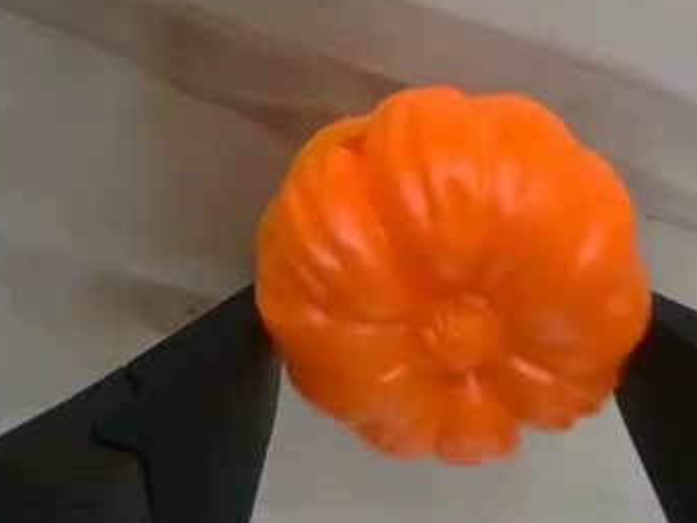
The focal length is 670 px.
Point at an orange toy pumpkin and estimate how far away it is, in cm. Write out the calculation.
Location: (449, 298)
Endpoints: (282, 354), (627, 193)
Size in pixels = √((627 - 282)² + (354 - 193)²) = 381 px
Actual size ≈ 4.9 cm
Depth = focal length · actual size / size in pixels = 670 · 4.9 / 381 = 8.6 cm
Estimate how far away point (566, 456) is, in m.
0.136
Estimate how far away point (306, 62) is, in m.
0.108
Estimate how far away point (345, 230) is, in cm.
8.2
